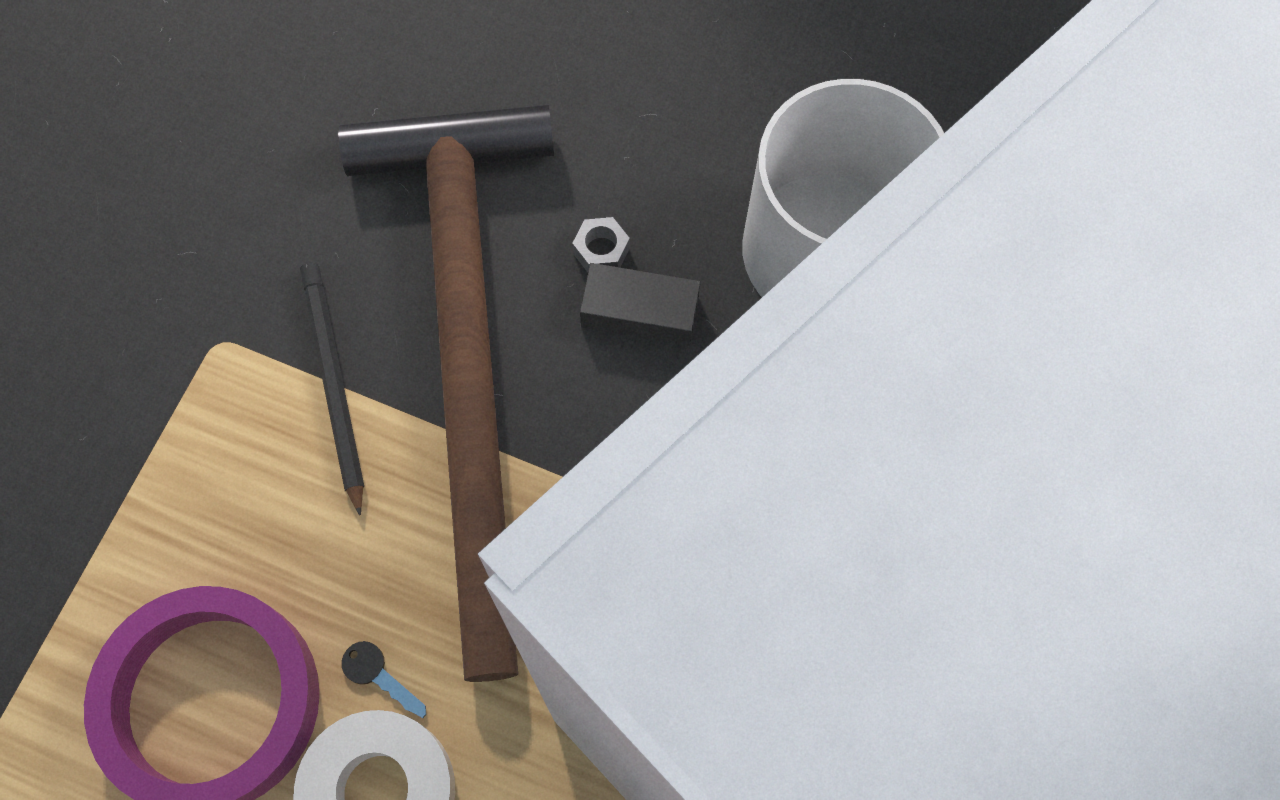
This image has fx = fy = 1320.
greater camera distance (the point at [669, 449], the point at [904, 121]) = The point at [904, 121].
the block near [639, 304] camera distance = 663 mm.
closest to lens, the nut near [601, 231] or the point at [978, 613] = The point at [978, 613].
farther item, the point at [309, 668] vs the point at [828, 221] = The point at [828, 221].
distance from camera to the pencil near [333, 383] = 656 mm.
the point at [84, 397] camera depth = 665 mm.
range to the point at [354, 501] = 638 mm.
